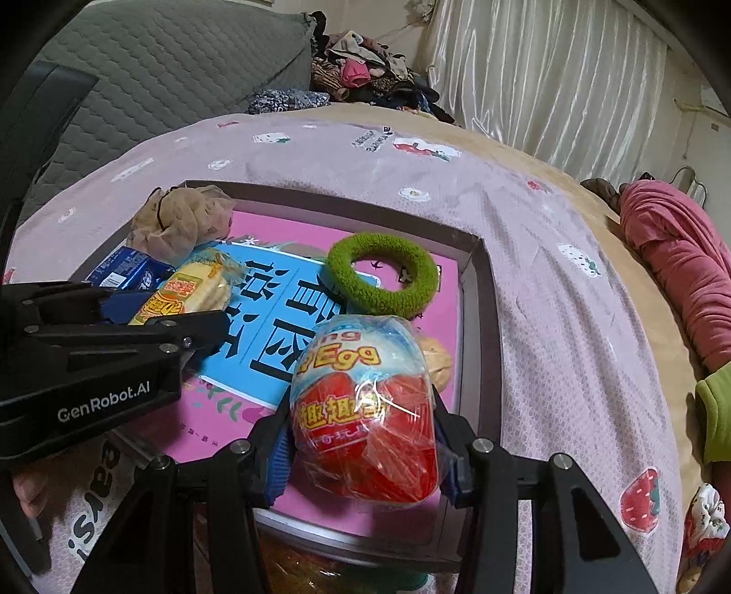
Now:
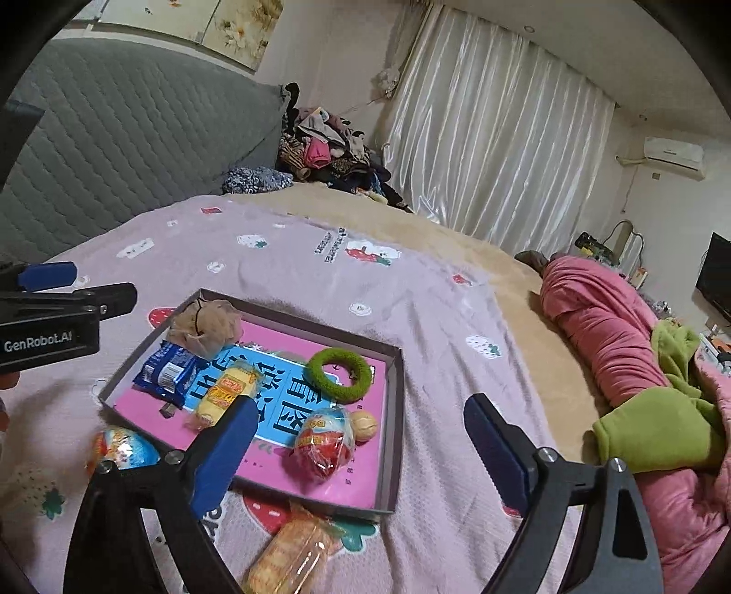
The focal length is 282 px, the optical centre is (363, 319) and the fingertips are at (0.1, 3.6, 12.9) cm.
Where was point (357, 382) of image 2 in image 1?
[411, 286]
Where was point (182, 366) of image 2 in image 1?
[126, 275]
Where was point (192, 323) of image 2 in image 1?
[155, 215]
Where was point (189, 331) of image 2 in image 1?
[152, 227]
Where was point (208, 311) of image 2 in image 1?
[176, 195]
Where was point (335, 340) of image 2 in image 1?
[376, 225]
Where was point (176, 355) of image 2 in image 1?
[124, 261]
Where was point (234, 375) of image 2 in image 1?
[188, 272]
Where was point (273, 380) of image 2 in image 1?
[265, 286]
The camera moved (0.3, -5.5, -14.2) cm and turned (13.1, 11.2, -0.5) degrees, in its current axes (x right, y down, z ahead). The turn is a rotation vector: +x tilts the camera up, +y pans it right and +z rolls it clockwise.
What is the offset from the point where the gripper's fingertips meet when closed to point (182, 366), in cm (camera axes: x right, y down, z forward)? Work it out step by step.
Same point in image 1: (126, 275)
Lens distortion: too large to triangulate
Depth ≈ 25.5 cm
Right of the camera ≈ -19.4 cm
Down from the camera ≈ 5.1 cm
From the fingertips = (right, down, depth) - fingertips = (-19.4, 5.1, 25.5) - (0.1, 3.6, 12.9) = (-19.5, 1.5, 12.6) cm
Between the fingers? no
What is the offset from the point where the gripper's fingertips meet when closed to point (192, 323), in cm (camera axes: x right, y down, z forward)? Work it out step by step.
Same point in image 1: (155, 215)
Lens distortion: too large to triangulate
Depth ≈ 29.3 cm
Right of the camera ≈ -20.5 cm
Down from the camera ≈ 0.5 cm
From the fingertips = (right, down, depth) - fingertips = (-20.5, 0.5, 29.3) - (0.1, 3.6, 12.9) = (-20.6, -3.1, 16.4) cm
Between the fingers? no
